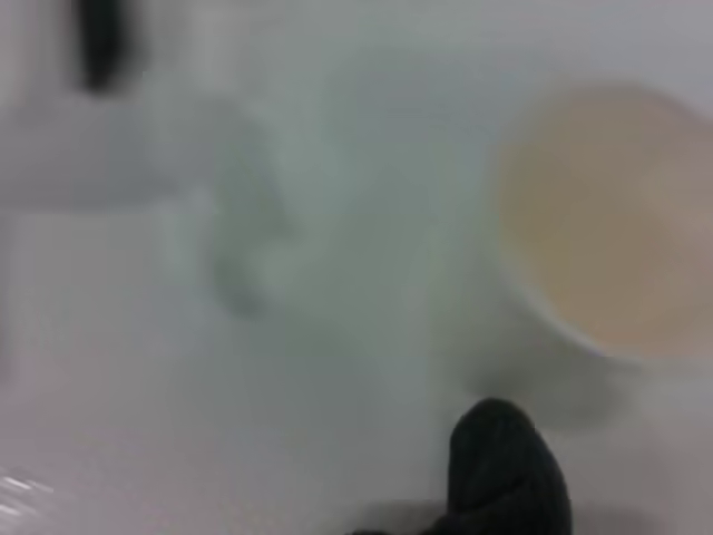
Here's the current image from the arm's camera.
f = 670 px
In the real scene, the surface at (x=136, y=46) and the surface at (x=362, y=211) are separated by 3.9 inches, point to point.
Measured from the camera, the surface at (x=559, y=164) is 10.7 inches away.
In camera coordinates, the surface at (x=635, y=494) has a depth of 9.2 inches.
The image puts the surface at (x=208, y=505) at a depth of 7.7 inches.
Along the camera's viewing axis, the surface at (x=136, y=46) is 9.5 inches out.
